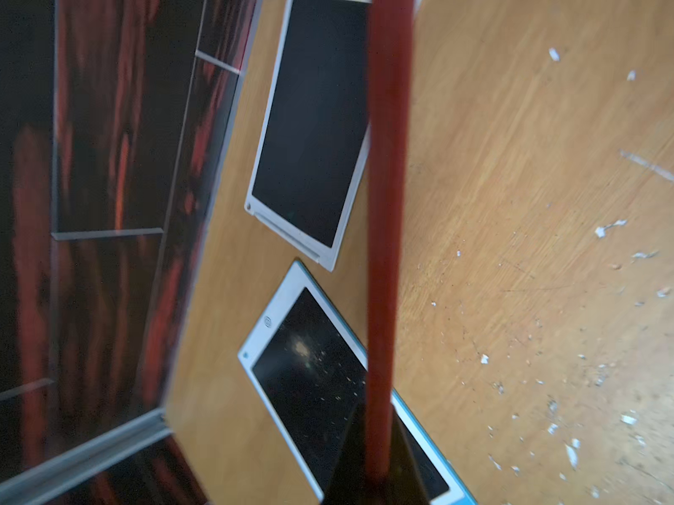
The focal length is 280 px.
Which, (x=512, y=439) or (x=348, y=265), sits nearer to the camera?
(x=512, y=439)

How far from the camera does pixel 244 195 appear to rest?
366mm

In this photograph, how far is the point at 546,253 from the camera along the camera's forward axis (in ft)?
0.59

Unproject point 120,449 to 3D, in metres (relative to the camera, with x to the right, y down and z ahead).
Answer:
(-0.400, 0.345, 0.572)

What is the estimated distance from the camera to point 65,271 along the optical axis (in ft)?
1.27

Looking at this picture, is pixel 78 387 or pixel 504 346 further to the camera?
pixel 78 387

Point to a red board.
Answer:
(387, 197)

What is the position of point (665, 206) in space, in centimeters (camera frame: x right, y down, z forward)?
(19.1, -2.5, 14.4)

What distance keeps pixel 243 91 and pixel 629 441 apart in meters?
0.46

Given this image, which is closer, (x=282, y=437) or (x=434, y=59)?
(x=434, y=59)

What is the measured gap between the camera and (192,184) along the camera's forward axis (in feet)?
1.38

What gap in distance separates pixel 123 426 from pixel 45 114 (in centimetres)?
52.8

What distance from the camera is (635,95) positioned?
0.15m

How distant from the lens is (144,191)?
393 mm

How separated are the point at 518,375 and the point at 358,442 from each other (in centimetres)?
18.8

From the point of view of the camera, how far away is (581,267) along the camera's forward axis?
0.558 ft

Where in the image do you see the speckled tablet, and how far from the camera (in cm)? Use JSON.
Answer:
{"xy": [304, 384], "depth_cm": 32.9}

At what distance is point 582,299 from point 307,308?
24.2 cm

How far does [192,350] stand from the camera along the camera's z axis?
0.48m
